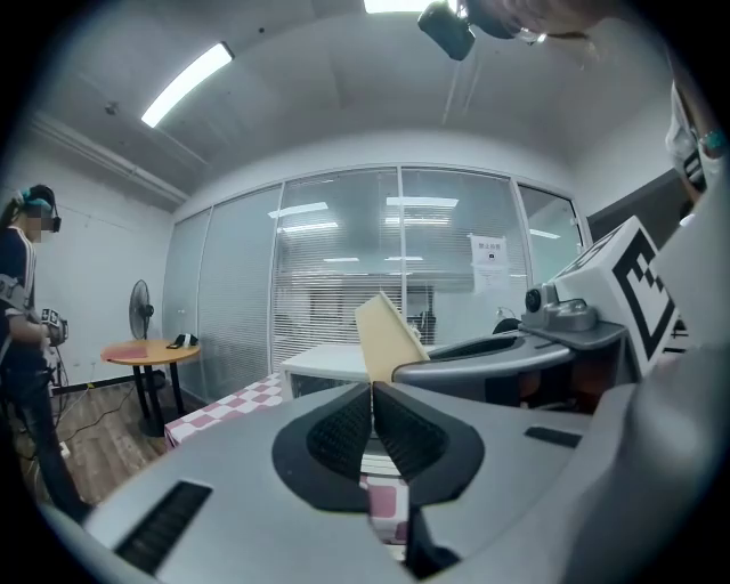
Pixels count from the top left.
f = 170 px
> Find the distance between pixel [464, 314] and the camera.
1123 mm
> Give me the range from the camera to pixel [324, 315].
1268 mm
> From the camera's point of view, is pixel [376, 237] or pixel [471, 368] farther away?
Pixel [376, 237]
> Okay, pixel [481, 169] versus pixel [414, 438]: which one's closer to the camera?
Pixel [414, 438]
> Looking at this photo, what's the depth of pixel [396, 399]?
82 mm
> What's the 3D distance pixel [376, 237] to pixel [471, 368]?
1262 mm
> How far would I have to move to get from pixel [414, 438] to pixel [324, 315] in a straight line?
1253 mm
